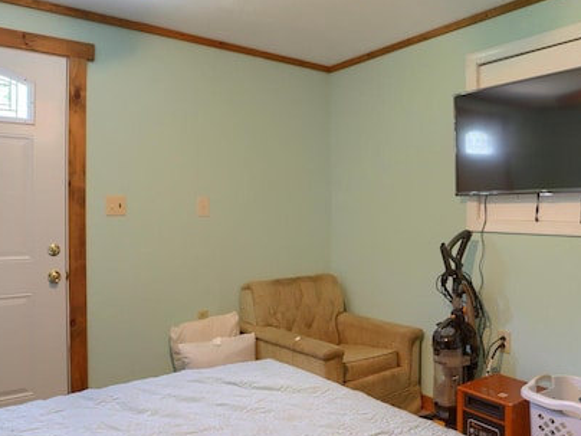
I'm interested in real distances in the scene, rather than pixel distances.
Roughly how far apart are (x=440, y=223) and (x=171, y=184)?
1.78 meters

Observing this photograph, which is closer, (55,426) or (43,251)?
(55,426)

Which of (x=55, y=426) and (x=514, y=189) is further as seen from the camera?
(x=514, y=189)

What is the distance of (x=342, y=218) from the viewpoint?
159 inches

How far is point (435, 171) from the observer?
10.9 feet

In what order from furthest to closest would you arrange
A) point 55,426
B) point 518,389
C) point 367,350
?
1. point 367,350
2. point 518,389
3. point 55,426

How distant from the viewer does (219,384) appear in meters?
1.93

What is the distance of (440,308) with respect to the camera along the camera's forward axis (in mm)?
3271

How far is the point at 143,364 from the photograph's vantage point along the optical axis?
3156 millimetres

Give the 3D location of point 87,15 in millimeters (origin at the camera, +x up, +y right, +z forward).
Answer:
(1187, -1198, 2992)

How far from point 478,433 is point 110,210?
244 centimetres

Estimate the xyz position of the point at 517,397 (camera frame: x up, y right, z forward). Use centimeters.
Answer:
(-92, 115, 254)

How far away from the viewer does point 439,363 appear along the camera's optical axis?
297cm

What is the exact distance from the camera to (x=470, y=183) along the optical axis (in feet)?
9.90

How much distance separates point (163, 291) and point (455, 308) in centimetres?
183

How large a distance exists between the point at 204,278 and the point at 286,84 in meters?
1.61

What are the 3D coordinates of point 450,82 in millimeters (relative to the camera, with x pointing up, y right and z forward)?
(846, 1008, 3239)

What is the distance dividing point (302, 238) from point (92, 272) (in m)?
1.64

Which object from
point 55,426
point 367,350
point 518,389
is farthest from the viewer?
point 367,350

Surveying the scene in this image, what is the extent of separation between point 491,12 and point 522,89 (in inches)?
23.0

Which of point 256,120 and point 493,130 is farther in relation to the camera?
point 256,120

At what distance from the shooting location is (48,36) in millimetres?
2870

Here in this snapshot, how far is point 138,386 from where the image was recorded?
6.27 feet
